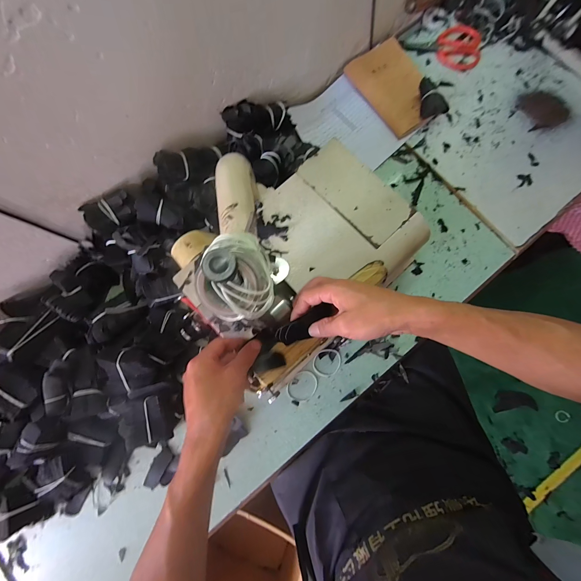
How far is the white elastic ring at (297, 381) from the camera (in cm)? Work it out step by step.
Edge pixels: (302, 370), (302, 401)
Real size ≈ 5.7 cm
Size in the image = 401 - 370 = 31 px
Focal length ≈ 270 px
Distance = focal length × real size / size in the image = 270 × 5.7 / 31 = 49.6 cm
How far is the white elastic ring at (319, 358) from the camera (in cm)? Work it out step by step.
Edge pixels: (312, 363), (341, 363)
Real size ≈ 5.6 cm
Size in the image = 341 - 312 = 29 px
Distance = focal length × real size / size in the image = 270 × 5.6 / 29 = 52.1 cm
